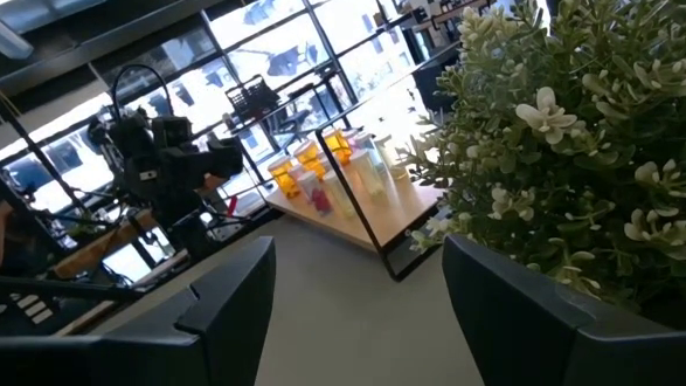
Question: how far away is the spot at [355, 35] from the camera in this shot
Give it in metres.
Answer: 3.864 metres.

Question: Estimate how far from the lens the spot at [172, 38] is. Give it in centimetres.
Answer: 363.4 centimetres.

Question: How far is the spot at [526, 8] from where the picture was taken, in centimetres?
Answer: 17.8 centimetres.

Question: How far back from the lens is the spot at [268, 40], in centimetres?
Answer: 383.0 centimetres.

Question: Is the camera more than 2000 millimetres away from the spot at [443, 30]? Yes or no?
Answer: Yes.

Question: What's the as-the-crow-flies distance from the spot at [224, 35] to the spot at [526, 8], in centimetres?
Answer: 406.8 centimetres.

